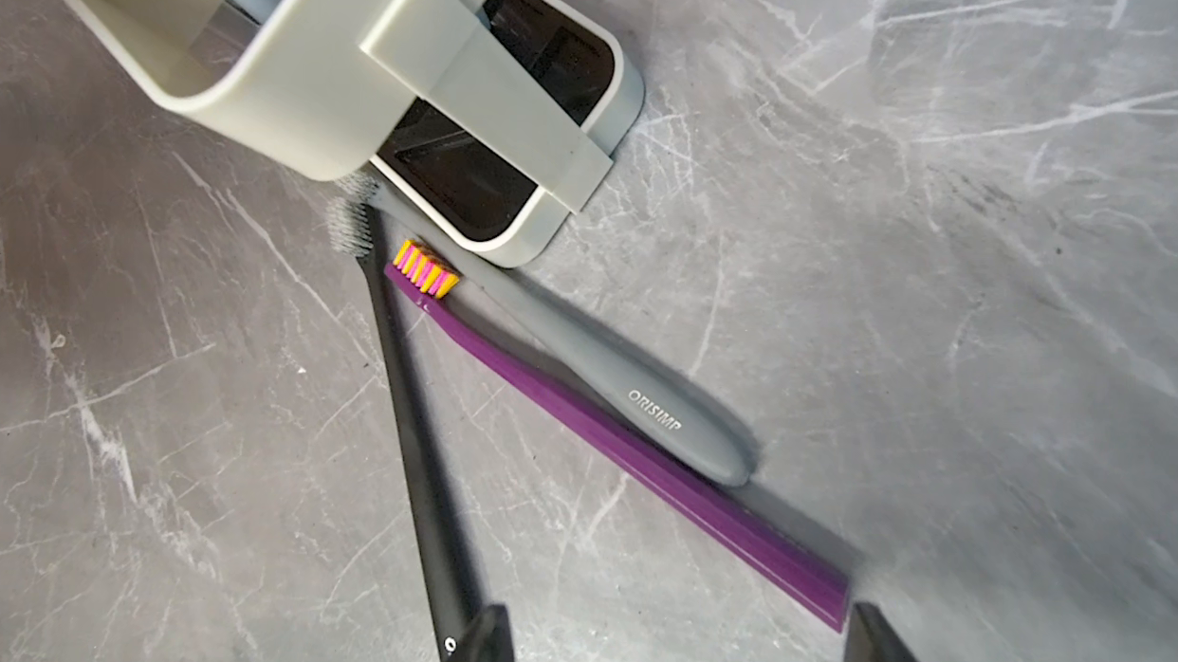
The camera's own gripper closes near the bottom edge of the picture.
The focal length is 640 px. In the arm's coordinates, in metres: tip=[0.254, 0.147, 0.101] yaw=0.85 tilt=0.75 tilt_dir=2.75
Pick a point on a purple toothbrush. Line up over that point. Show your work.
Purple toothbrush: at (627, 450)
Going straight down, the gripper lands at: (770, 555)
Gap right in the image ≈ -0.041 m
Gap up in the image ≈ 0.025 m
Image right, in the arm's axes = (cos(yaw), sin(yaw)) = (cos(0.85), sin(0.85)) = (0.660, 0.751)
Image up, in the arm's axes = (-sin(yaw), cos(yaw)) = (-0.751, 0.660)
Move = gap right * image right + gap up * image up = -0.041 * (0.660, 0.751) + 0.025 * (-0.751, 0.660) = (-0.046, -0.014) m
New position = tip + move = (0.254, 0.147) + (-0.046, -0.014) = (0.208, 0.133) m
Distance to move = sqrt((-0.046)^2 + (-0.014)^2) = 0.048 m
Lined up already (within 0.02 m)? 0.048 >= 0.02, so no
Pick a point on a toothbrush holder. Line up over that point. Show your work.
Toothbrush holder: at (320, 54)
Going straight down, the gripper lands at: (770, 555)
Gap right in the image ≈ -0.070 m
Gap up in the image ≈ 0.095 m
Image right, in the arm's axes = (cos(yaw), sin(yaw)) = (cos(0.85), sin(0.85)) = (0.660, 0.751)
Image up, in the arm's axes = (-sin(yaw), cos(yaw)) = (-0.751, 0.660)
Move = gap right * image right + gap up * image up = -0.070 * (0.660, 0.751) + 0.095 * (-0.751, 0.660) = (-0.118, 0.010) m
New position = tip + move = (0.254, 0.147) + (-0.118, 0.010) = (0.136, 0.157) m
Distance to move = sqrt((-0.118)^2 + 0.010^2) = 0.118 m
Lined up already (within 0.02 m)? 0.118 >= 0.02, so no
